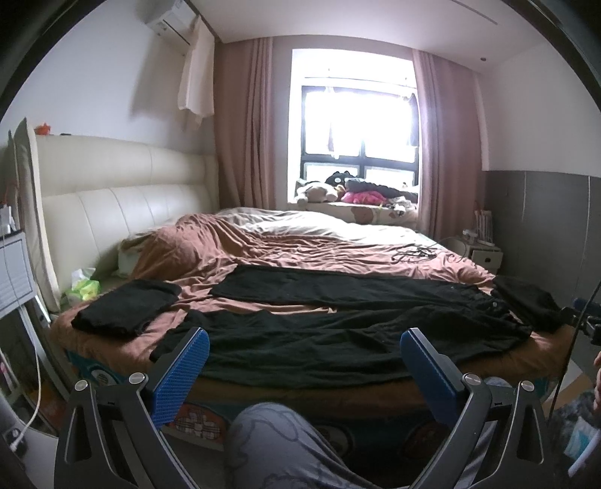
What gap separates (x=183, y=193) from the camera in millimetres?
1412

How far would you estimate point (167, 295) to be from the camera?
594mm

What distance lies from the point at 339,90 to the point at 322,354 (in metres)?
2.73

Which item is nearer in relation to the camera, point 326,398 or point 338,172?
point 326,398

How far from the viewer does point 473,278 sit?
772 mm

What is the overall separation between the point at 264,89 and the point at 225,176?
2.644ft

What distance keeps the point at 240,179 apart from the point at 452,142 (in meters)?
1.89

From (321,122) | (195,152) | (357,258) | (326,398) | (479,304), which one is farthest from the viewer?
(321,122)

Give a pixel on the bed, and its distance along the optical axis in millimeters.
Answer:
(300, 391), 338 millimeters

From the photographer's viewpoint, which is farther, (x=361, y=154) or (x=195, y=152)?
(x=361, y=154)

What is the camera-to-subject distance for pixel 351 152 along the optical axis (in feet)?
7.91

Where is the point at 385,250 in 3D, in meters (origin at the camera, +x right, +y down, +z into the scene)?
(0.443, -0.043, 1.171)

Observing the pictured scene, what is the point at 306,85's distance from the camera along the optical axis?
2131 millimetres

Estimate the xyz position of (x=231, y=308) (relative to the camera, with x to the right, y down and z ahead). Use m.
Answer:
(-0.201, 0.139, 0.618)

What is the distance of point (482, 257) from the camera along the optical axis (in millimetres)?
1451

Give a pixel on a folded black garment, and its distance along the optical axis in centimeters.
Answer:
[127, 307], 47.6 centimeters

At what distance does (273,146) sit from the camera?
5.632ft

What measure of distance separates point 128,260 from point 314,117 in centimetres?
238.3

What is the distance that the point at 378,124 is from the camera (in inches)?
88.40
